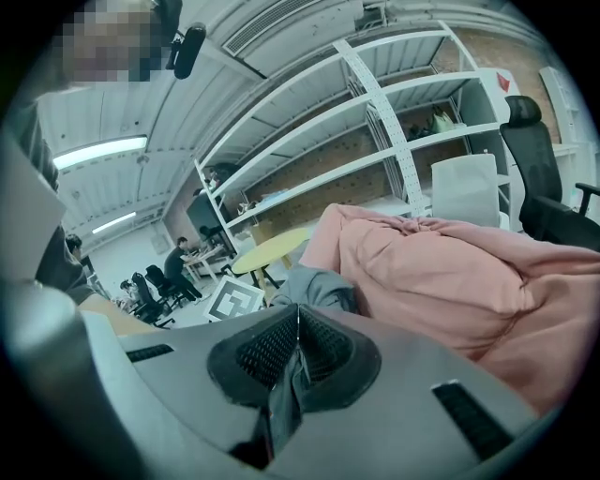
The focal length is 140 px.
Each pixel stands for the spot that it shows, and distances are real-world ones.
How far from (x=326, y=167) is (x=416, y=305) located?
172.3 cm

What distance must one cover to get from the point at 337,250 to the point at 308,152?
1.58 meters

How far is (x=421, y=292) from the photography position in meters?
0.13

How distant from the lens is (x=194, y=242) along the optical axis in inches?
134.34

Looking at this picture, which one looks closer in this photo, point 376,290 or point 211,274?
point 376,290

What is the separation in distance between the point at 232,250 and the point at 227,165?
4.896 ft

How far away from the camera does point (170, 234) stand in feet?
13.72

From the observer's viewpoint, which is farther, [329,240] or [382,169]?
[382,169]

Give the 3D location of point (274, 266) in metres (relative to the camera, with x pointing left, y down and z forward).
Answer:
(0.397, 0.442, 2.132)

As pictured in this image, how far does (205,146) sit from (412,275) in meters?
3.08

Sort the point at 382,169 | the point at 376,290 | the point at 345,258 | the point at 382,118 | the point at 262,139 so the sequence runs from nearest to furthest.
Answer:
the point at 376,290, the point at 345,258, the point at 382,118, the point at 382,169, the point at 262,139

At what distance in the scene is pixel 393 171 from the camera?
123.5 cm

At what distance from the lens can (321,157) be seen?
1.54m

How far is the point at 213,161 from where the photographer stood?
1494 mm

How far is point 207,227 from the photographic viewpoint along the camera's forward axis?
86.10 inches

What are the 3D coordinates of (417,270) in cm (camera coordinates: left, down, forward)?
(-14.2, 3.9, 13.9)

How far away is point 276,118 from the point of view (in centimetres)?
125.6

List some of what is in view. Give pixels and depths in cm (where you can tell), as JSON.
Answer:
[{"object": "seat", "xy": [441, 273]}, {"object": "cloth", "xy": [319, 286], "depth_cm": 23.6}]
